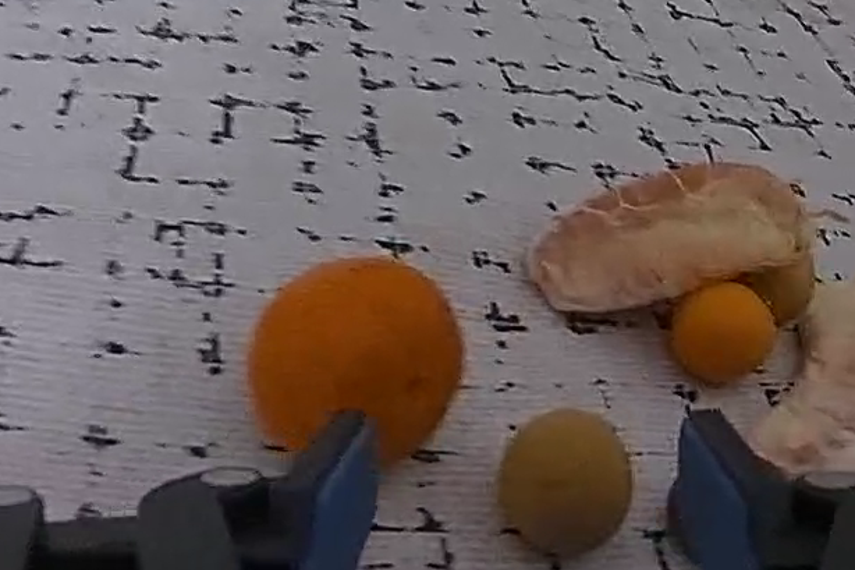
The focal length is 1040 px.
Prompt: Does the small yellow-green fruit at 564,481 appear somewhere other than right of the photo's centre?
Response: no

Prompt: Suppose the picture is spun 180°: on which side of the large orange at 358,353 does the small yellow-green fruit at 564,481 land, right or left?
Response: left

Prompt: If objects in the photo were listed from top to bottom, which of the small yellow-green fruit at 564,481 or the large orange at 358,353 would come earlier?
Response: the large orange

